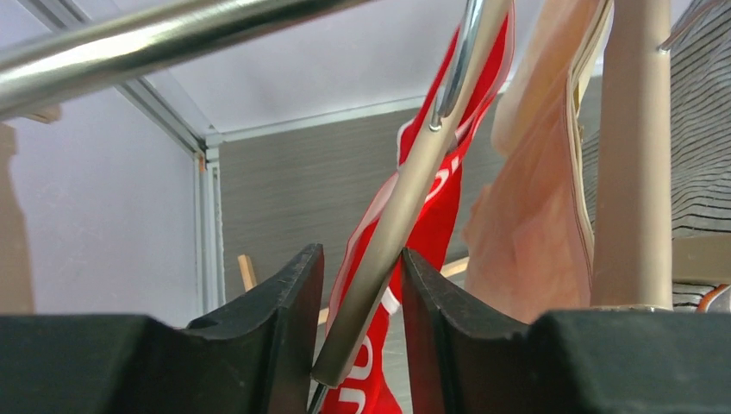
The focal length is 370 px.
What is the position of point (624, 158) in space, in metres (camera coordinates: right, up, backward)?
(0.099, 0.019, -0.140)

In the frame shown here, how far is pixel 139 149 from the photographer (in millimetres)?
553

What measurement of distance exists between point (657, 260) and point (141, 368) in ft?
0.505

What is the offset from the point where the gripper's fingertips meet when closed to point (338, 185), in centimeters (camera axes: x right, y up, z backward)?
(-4.5, 5.9, -50.7)

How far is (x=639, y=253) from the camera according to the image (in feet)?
0.428

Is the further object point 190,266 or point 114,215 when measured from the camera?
point 190,266

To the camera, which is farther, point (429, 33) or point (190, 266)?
point (190, 266)

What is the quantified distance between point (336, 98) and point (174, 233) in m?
0.362

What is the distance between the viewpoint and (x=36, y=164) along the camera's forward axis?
14.71 inches

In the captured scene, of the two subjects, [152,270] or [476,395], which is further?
[152,270]

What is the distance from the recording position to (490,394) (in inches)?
2.06

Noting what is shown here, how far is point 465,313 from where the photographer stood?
79mm

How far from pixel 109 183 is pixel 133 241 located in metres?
0.084

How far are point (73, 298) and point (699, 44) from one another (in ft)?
1.925

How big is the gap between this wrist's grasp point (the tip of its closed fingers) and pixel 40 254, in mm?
377

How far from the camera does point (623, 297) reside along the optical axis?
0.432 ft

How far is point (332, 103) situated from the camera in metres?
0.688

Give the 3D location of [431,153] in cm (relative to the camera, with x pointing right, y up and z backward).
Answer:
(2.3, 2.0, -13.2)

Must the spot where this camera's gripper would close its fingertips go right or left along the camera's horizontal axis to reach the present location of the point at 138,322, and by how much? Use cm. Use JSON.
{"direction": "left", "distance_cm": 1.8}

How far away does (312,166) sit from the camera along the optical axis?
2.204ft

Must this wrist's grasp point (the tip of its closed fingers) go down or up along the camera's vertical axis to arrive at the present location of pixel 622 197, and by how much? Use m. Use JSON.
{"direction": "up", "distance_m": 0.022}

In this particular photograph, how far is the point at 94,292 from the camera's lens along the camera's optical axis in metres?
0.417

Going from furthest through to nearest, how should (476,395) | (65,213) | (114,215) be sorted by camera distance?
(114,215) → (65,213) → (476,395)

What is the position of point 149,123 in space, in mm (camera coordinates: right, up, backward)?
(-345, 137, -592)

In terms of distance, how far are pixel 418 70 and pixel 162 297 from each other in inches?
21.58

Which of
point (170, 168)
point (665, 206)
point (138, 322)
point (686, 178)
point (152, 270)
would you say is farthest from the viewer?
point (170, 168)
